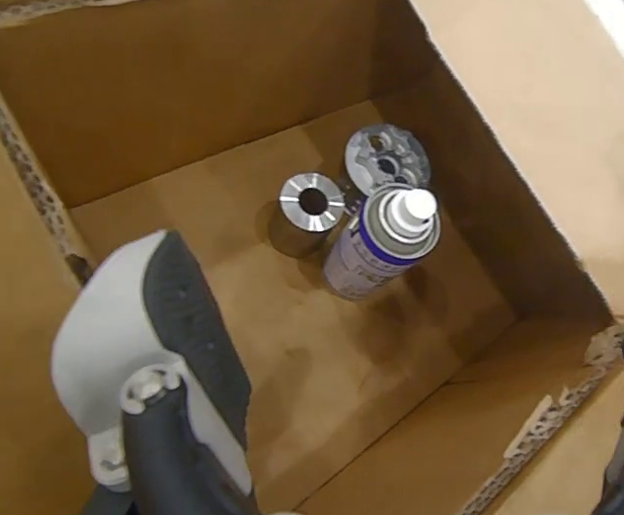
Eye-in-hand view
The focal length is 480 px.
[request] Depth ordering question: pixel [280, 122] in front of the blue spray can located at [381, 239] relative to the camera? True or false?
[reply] false
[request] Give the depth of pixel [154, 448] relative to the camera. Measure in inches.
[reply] 3 inches
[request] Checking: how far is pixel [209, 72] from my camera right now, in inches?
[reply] 10 inches
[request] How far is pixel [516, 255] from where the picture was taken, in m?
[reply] 0.33 meters
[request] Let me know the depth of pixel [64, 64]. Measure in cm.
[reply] 21 centimeters
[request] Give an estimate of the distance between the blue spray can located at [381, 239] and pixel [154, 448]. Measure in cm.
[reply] 18 centimeters
